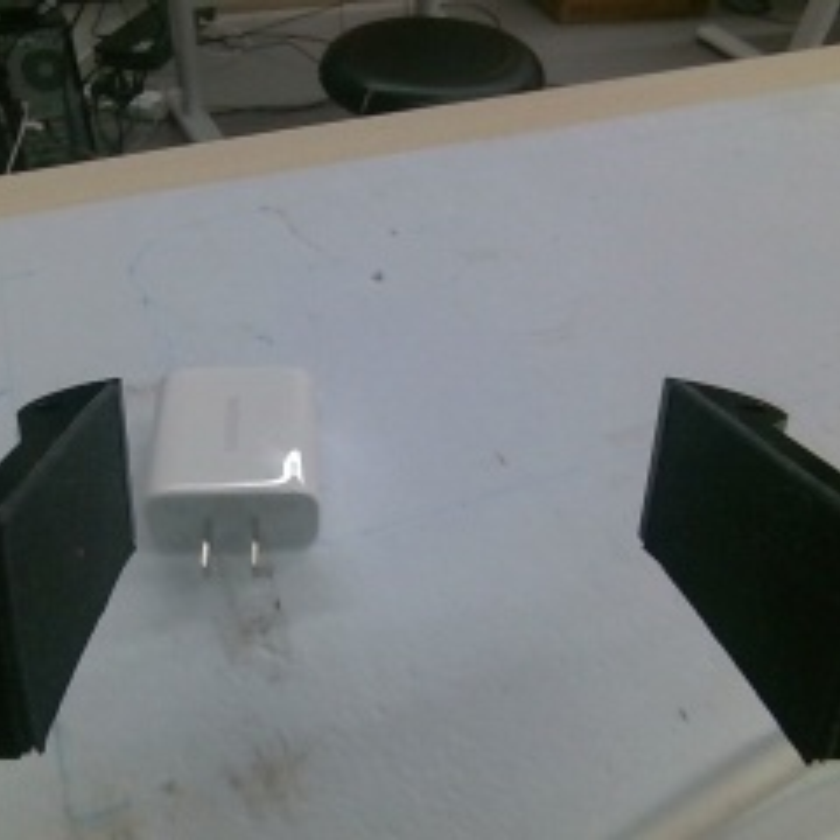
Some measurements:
Is the breadth of the small white plastic wall charger smaller than 9.9cm? -> Yes.
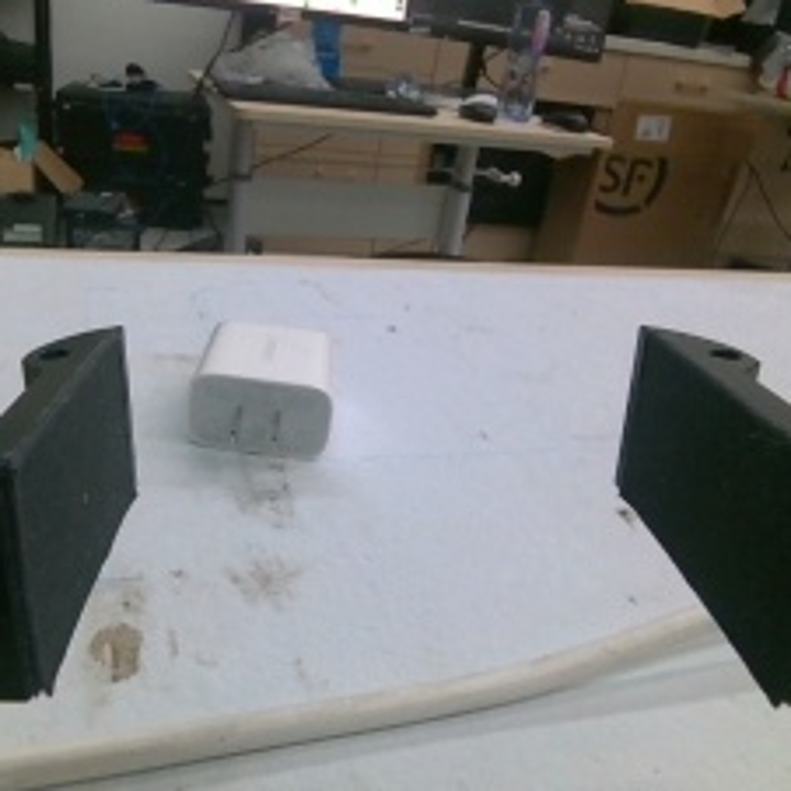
Is the breadth of the white charger smaller than 3cm? -> No.
